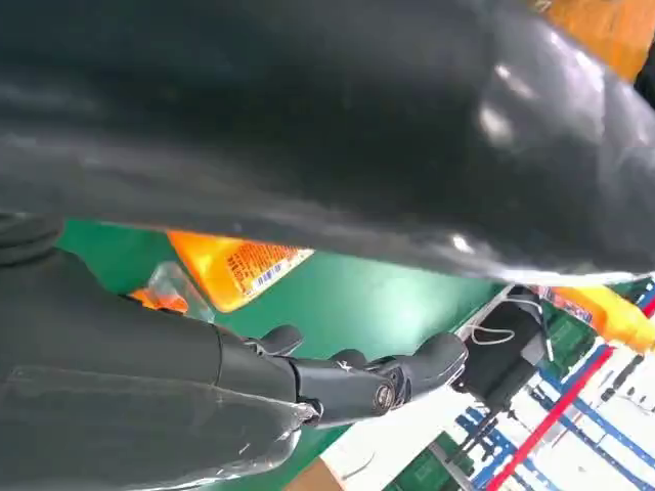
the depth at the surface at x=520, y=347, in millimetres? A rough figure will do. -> 862 mm
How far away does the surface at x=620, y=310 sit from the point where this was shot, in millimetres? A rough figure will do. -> 654 mm
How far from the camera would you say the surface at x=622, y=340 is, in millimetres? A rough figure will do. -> 650 mm
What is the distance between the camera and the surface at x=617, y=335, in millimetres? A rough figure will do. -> 649 mm
